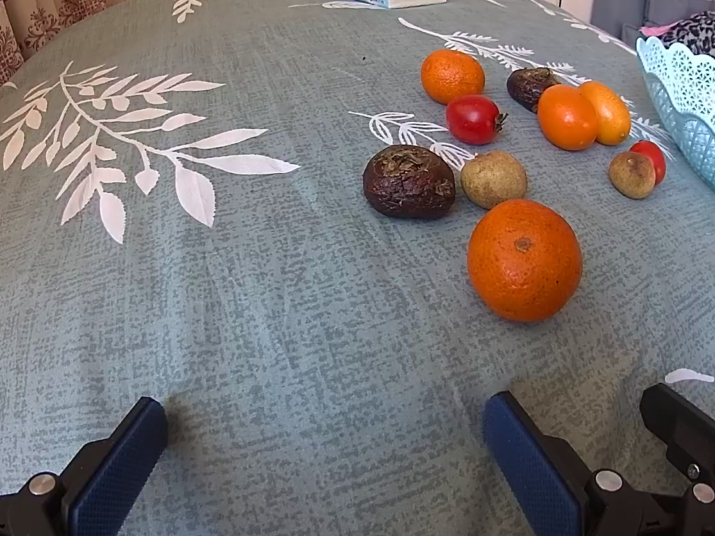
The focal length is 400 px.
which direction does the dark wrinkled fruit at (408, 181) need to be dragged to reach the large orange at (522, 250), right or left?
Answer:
right
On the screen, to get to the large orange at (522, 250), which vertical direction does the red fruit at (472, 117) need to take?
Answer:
down
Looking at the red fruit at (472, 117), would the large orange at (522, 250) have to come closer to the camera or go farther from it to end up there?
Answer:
farther
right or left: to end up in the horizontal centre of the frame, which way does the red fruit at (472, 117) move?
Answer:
left
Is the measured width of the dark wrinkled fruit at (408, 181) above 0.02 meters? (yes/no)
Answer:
yes
